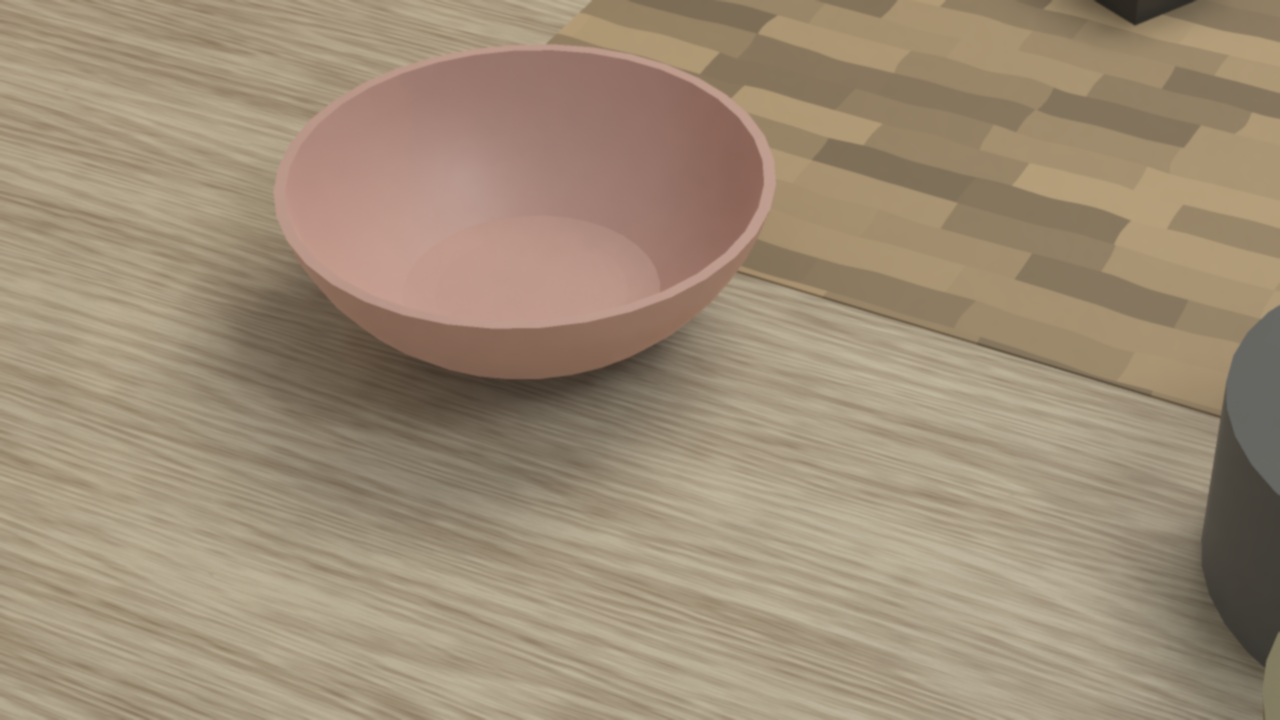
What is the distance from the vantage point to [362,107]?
0.70 meters

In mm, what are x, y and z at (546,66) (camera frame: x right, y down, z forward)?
(-26, -81, 715)

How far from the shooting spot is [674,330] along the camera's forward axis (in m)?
0.65

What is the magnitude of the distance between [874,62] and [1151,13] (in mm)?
90

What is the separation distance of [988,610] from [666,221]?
0.16 metres

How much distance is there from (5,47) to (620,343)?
0.27m

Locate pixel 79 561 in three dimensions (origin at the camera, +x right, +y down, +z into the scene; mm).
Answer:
(-134, 48, 615)

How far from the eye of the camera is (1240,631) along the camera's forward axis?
0.58 meters

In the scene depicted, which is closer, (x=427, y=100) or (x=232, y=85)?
(x=427, y=100)

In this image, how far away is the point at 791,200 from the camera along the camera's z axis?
727 millimetres

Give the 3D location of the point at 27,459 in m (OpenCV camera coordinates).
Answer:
(-0.153, 0.025, 0.645)

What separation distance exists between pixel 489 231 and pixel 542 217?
16 mm

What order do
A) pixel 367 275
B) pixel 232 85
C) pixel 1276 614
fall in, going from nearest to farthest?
pixel 1276 614 < pixel 367 275 < pixel 232 85

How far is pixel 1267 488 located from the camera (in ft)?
1.83

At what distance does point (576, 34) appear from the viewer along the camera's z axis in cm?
79.9

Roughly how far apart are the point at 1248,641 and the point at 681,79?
22.2 cm

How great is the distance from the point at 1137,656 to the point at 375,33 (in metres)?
0.34

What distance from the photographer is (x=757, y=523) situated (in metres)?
0.62

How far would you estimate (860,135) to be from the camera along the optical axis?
752mm

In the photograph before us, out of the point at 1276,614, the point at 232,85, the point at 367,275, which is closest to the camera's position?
the point at 1276,614

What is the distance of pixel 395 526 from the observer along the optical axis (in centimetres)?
62.3

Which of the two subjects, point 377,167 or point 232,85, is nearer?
point 377,167
